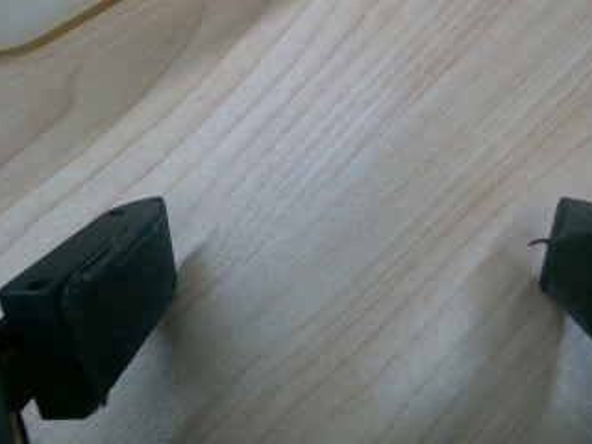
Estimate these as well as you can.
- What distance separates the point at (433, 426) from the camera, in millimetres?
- I'd estimate 83 millimetres.
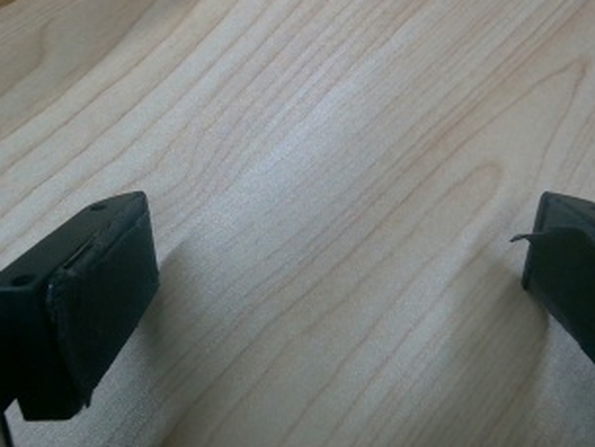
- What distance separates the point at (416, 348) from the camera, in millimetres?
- I'd estimate 92 millimetres.
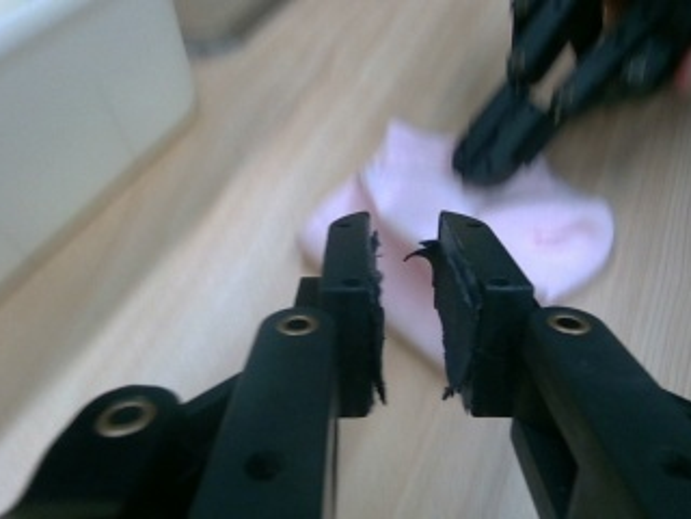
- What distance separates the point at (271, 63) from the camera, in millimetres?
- I'd estimate 255 millimetres.
